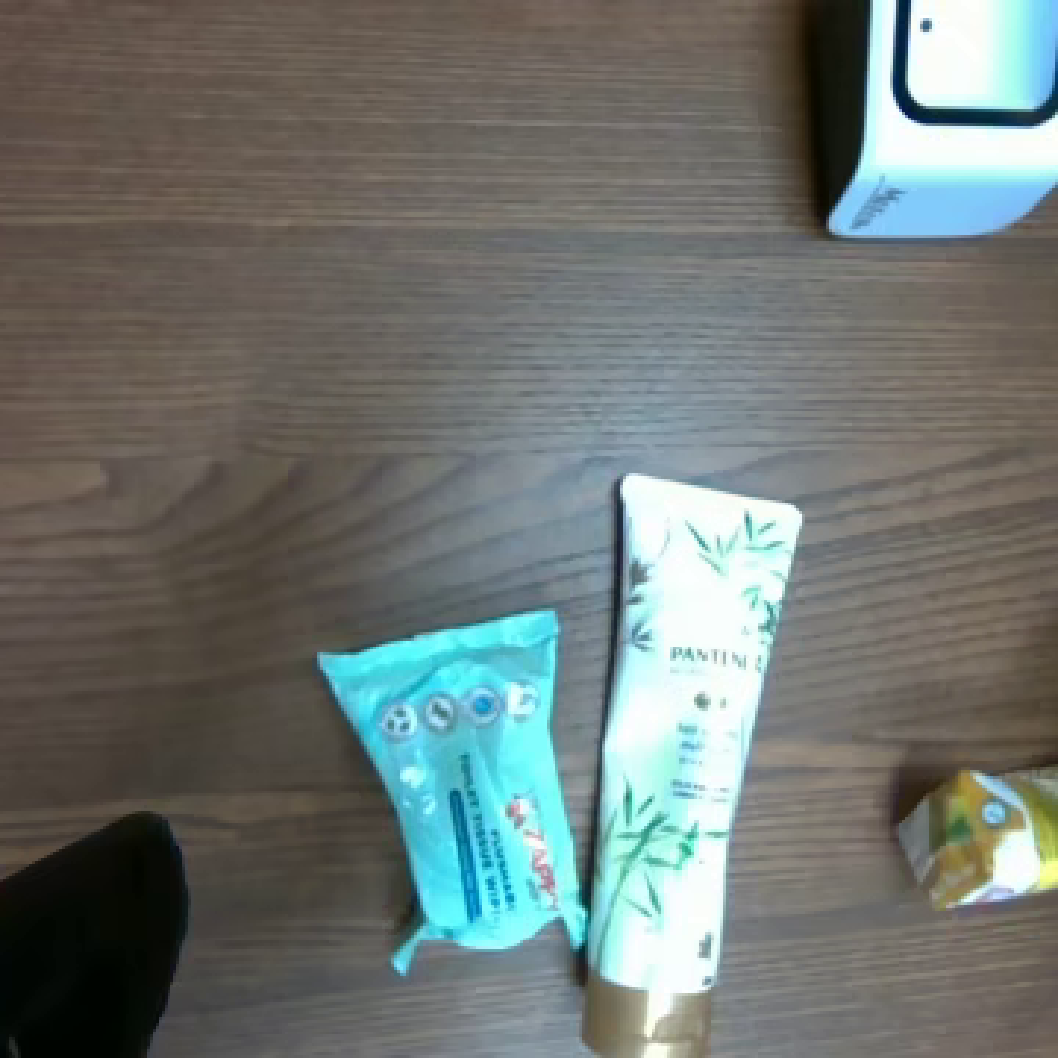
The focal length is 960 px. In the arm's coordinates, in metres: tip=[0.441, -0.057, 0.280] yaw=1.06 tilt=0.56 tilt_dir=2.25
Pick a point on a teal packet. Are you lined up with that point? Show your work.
Teal packet: at (445, 692)
Spot straight below the gripper: (500, 663)
Offset right in the picture ≈ -0.020 m
Offset up in the picture ≈ -0.010 m
Picture right, in the arm's axes = (cos(yaw), sin(yaw)) = (cos(1.06), sin(1.06)) = (0.489, 0.872)
Picture up, in the arm's axes = (-sin(yaw), cos(yaw)) = (-0.872, 0.489)
Move = offset right × picture right + offset up × picture up = -0.020 × (0.489, 0.872) + (-0.010) × (-0.872, 0.489) = (-0.001, -0.022) m
Goal = tip + move = (0.441, -0.057) + (-0.001, -0.022) = (0.440, -0.079) m
Length of the move = √((-0.001)² + (-0.022)²) = 0.022 m
Lined up (within 0.02 m)? 0.022 ≥ 0.02, so no
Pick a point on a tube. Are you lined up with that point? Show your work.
Tube: at (706, 539)
Spot straight below the gripper: (500, 663)
Offset right in the picture ≈ 0.077 m
Offset up in the picture ≈ 0.048 m
Picture right, in the arm's axes = (cos(yaw), sin(yaw)) = (cos(1.06), sin(1.06)) = (0.489, 0.872)
Picture up, in the arm's axes = (-sin(yaw), cos(yaw)) = (-0.872, 0.489)
Move = offset right × picture right + offset up × picture up = 0.077 × (0.489, 0.872) + 0.048 × (-0.872, 0.489) = (-0.004, 0.091) m
Goal = tip + move = (0.441, -0.057) + (-0.004, 0.091) = (0.437, 0.034) m
Length of the move = √((-0.004)² + 0.091²) = 0.091 m
Lined up (within 0.02 m)? 0.091 ≥ 0.02, so no
